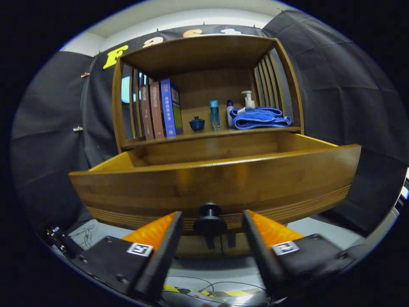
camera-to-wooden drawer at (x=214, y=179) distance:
156 mm
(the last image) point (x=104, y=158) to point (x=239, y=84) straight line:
1439 mm
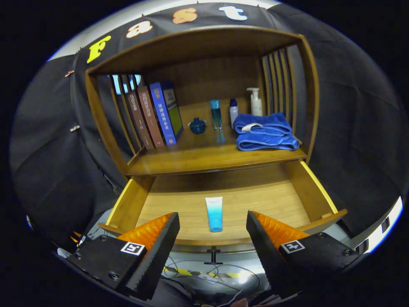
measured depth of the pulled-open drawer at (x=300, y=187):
336 mm
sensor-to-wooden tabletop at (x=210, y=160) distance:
401 mm
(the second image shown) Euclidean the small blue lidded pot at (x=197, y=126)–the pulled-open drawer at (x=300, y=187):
453 mm
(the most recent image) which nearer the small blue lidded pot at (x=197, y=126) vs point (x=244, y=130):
point (x=244, y=130)
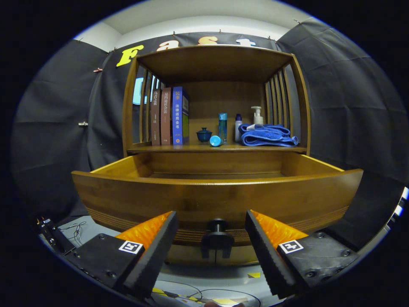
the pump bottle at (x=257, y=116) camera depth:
601 mm
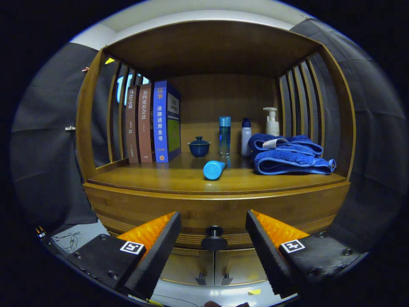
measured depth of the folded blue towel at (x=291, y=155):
233 mm
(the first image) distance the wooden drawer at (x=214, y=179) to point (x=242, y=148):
305 mm
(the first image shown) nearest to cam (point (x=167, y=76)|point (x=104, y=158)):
point (x=167, y=76)
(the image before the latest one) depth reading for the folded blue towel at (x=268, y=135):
398 mm
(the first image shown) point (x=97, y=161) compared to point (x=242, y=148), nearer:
point (x=242, y=148)
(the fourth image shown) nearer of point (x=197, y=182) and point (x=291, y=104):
point (x=197, y=182)
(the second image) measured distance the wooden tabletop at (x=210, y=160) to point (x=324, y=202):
337 mm
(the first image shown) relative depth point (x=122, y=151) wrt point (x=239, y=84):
-266 mm
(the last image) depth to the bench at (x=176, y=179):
252 mm
